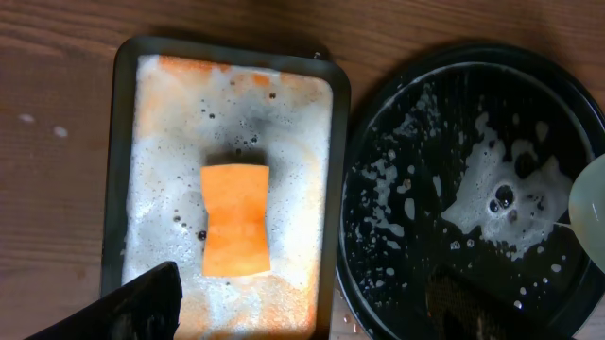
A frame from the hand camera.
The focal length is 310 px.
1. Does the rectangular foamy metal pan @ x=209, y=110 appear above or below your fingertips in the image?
In the image, the rectangular foamy metal pan @ x=209, y=110 is above the fingertips.
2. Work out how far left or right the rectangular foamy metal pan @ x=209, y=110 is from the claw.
83 millimetres to the left, roughly.
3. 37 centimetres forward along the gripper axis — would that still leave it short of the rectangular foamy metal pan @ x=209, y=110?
No
